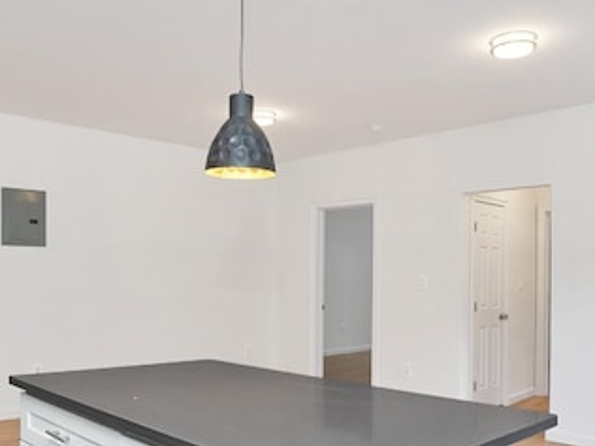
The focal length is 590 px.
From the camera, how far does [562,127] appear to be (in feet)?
14.9

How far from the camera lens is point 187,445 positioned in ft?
4.21

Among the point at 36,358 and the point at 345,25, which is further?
the point at 36,358

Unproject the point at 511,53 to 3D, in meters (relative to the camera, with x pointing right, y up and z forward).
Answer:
(1.13, 0.89, 3.33)

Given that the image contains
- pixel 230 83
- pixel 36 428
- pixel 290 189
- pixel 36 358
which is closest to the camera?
pixel 36 428

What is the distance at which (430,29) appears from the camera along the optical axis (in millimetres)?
3155

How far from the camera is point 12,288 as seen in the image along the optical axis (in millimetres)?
4652

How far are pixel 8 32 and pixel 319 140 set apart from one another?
9.81 feet

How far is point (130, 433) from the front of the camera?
58.0 inches

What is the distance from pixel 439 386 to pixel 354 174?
2167 mm

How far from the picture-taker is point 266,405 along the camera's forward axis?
1.70 meters

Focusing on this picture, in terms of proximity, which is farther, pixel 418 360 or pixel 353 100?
pixel 418 360

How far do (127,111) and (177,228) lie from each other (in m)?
1.47

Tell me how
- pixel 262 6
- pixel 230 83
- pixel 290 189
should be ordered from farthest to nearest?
pixel 290 189, pixel 230 83, pixel 262 6

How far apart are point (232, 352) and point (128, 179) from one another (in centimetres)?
210

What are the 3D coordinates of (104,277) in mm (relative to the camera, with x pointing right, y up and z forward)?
(-1742, -499, 5245)

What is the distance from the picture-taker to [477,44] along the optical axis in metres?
3.35

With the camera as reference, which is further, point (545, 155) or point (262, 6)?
point (545, 155)

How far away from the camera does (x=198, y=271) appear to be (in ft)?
19.6

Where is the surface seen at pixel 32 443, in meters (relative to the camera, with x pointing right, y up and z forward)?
(-0.92, -0.76, 1.95)

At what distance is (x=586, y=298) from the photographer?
4.34 metres

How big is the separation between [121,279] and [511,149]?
3499mm

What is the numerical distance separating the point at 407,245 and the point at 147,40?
3.05 metres
